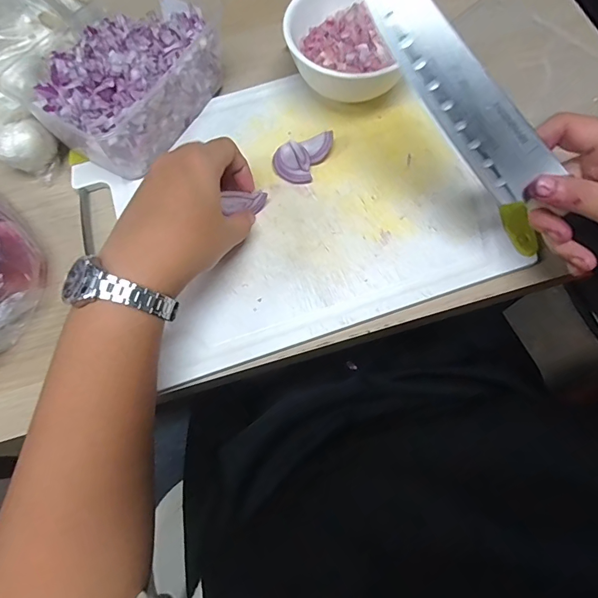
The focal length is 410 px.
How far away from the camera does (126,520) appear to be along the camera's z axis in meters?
0.239

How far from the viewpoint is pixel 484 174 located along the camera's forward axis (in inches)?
10.54

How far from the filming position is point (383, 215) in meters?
0.341

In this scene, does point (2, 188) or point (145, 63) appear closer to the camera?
point (145, 63)

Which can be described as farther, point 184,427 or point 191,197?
point 184,427

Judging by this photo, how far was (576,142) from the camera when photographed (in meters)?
0.252

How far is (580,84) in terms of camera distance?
385 mm

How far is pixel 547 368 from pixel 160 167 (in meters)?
1.080

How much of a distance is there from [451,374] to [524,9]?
384 mm

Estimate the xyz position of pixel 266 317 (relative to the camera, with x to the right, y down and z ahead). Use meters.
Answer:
(-0.025, 0.014, 0.314)

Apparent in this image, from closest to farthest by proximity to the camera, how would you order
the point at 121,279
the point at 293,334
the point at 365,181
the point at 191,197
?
the point at 121,279 → the point at 191,197 → the point at 293,334 → the point at 365,181

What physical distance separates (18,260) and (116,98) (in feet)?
0.484

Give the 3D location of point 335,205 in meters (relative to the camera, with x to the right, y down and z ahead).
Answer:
(0.031, -0.078, 0.346)

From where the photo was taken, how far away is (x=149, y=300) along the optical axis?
23.1cm

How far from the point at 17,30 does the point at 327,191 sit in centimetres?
28.1

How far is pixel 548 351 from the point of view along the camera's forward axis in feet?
3.372

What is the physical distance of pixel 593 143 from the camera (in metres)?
0.247

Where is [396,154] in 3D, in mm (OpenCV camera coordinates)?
(86, -127, 362)

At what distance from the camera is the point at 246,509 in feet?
0.955

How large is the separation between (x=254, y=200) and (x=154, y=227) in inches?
4.59

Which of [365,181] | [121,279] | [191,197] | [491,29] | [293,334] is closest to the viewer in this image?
[121,279]

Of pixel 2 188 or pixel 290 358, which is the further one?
pixel 2 188
